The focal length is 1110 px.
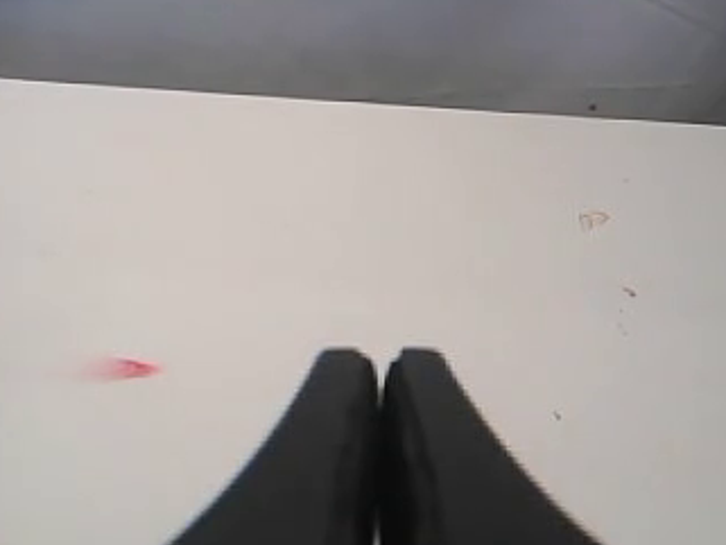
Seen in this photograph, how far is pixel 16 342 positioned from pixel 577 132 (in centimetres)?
36.7

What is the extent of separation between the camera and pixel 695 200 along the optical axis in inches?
24.27

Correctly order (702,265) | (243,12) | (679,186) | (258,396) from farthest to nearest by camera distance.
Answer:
(243,12) → (679,186) → (702,265) → (258,396)

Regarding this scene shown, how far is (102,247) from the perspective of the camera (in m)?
0.557

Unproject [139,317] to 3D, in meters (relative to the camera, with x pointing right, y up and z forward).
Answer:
(-0.101, -0.020, 0.507)

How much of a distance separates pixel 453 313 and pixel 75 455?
7.10 inches

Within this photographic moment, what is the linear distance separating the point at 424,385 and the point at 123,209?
50.4 centimetres

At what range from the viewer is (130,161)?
25.23 inches

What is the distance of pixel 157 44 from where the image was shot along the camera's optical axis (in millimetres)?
999

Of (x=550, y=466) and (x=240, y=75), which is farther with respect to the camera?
(x=240, y=75)

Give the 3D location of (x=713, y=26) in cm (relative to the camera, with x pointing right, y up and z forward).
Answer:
(30.7, 21.6, 96.4)

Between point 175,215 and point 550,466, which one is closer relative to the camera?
point 550,466

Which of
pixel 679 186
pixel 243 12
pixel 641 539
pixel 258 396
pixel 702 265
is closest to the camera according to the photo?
pixel 641 539

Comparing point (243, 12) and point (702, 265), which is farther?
point (243, 12)

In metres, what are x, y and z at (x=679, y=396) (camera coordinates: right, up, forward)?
(0.131, -0.051, 0.467)

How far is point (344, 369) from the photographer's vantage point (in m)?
0.112

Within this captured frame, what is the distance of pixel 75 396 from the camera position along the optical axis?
458mm

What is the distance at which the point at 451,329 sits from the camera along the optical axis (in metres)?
0.504

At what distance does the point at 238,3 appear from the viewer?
97.3 centimetres

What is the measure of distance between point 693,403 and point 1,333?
0.296 metres

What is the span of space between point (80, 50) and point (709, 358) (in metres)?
0.699

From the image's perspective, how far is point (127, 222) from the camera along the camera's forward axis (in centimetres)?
58.0

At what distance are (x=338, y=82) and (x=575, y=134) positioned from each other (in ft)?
1.227
